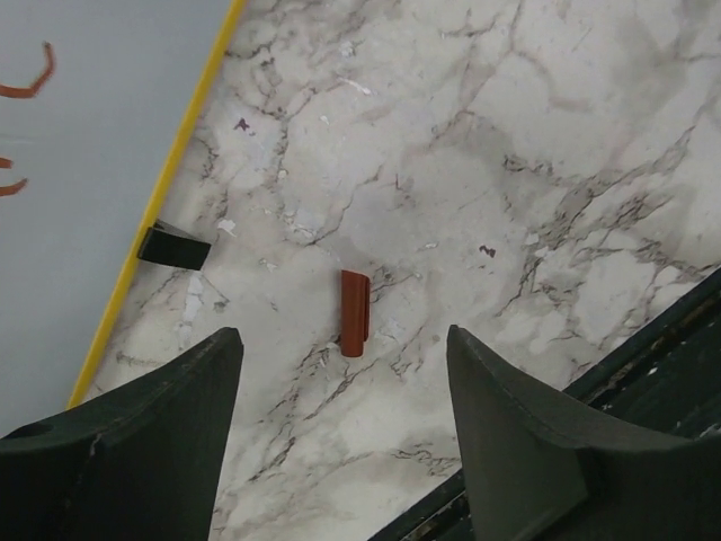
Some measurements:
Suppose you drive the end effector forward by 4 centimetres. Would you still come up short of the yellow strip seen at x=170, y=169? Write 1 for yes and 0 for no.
1

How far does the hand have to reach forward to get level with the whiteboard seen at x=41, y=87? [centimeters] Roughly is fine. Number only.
6

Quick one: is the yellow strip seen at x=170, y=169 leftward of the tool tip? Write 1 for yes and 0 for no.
1

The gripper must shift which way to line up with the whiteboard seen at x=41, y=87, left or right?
left

